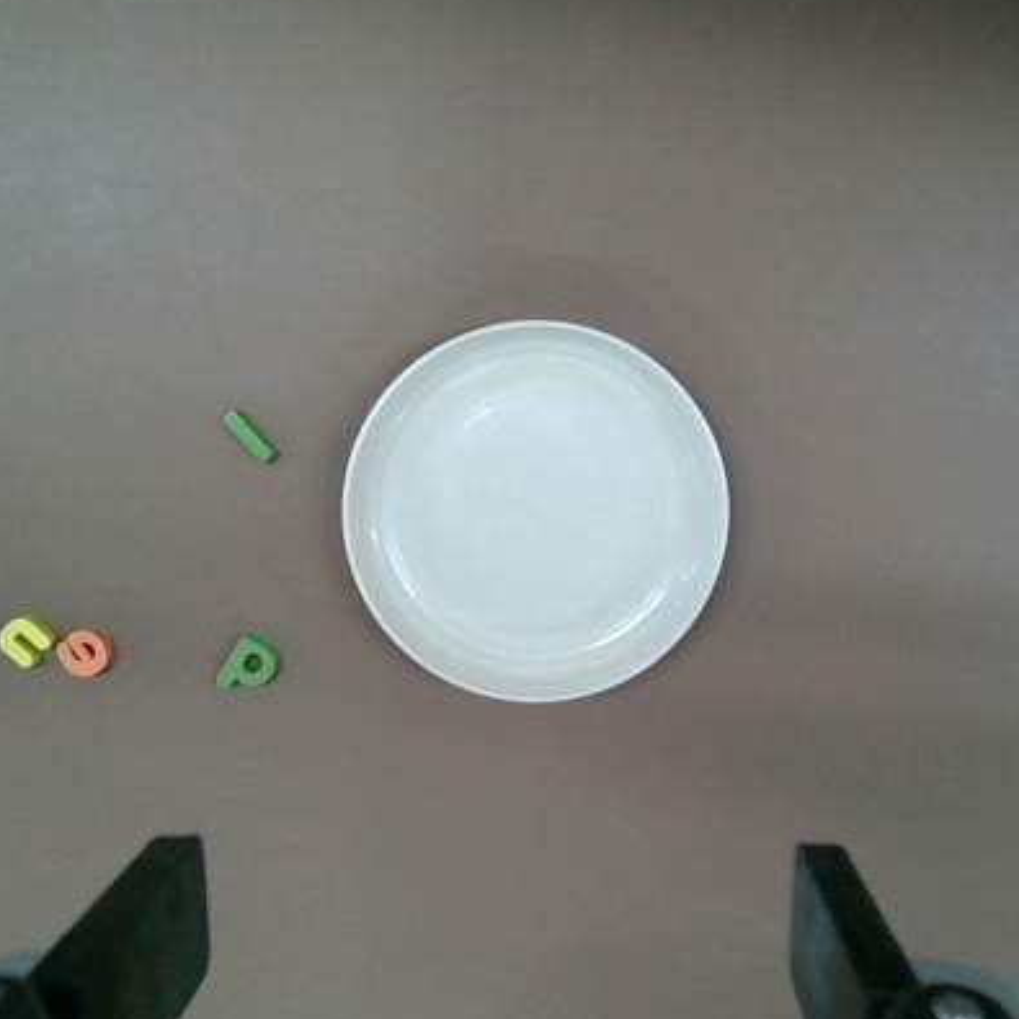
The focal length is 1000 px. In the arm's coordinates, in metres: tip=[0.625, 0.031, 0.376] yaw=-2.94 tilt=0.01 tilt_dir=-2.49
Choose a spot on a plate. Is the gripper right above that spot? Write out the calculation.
Plate: at (535, 483)
Spot straight below the gripper: (540, 536)
Offset right in the picture: about -0.002 m
Offset up in the picture: about 0.028 m
Picture right, in the arm's axes = (cos(yaw), sin(yaw)) = (cos(-2.94), sin(-2.94)) = (-0.980, -0.200)
Picture up, in the arm's axes = (-sin(yaw), cos(yaw)) = (0.200, -0.980)
Move = offset right * picture right + offset up * picture up = -0.002 * (-0.980, -0.200) + 0.028 * (0.200, -0.980) = (0.008, -0.027) m
Goal = tip + move = (0.625, 0.031) + (0.008, -0.027) = (0.633, 0.004) m
Length of the move = sqrt(0.008^2 + (-0.027)^2) = 0.028 m
Lined up (within 0.02 m)? 0.028 >= 0.02, so no
